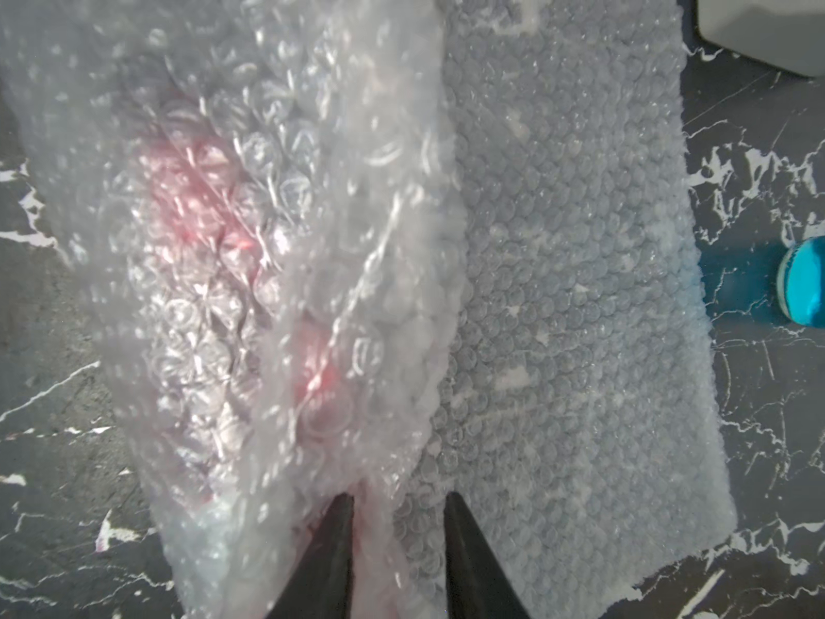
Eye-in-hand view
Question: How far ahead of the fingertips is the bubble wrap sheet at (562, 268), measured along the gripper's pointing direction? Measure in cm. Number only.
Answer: 10.2

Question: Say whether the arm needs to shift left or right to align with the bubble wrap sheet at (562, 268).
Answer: right

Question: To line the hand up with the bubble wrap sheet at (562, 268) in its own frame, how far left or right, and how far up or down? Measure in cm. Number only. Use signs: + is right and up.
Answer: 8.0, 2.9

